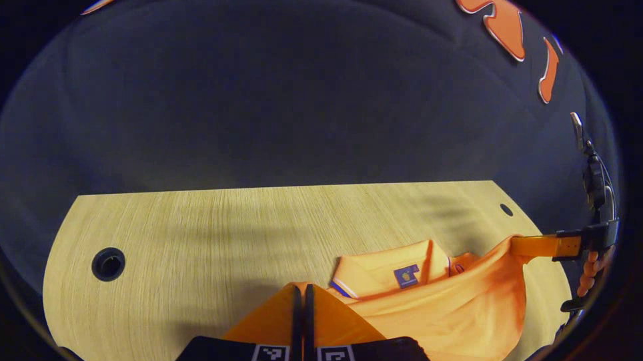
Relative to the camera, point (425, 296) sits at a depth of 191 millimeters.
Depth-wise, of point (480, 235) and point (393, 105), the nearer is point (393, 105).
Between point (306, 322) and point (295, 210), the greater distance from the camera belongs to point (295, 210).
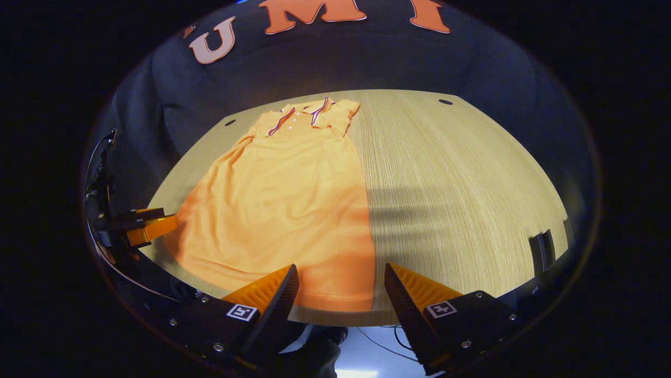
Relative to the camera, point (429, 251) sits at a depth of 153 millimeters.
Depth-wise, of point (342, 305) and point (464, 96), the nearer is point (342, 305).
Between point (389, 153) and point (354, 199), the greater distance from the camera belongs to point (389, 153).
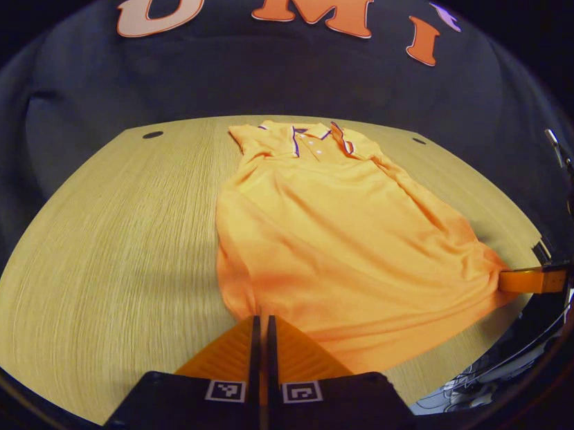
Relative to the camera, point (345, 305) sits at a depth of 163 millimeters.
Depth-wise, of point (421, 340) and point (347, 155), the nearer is point (421, 340).
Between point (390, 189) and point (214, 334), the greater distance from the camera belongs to point (390, 189).
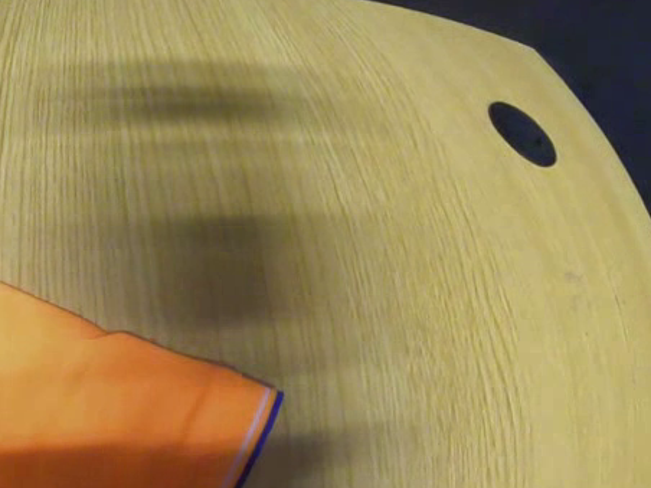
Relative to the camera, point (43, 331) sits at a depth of 121 millimeters.
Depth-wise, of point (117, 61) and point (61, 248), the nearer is point (61, 248).
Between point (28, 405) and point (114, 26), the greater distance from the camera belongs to point (114, 26).
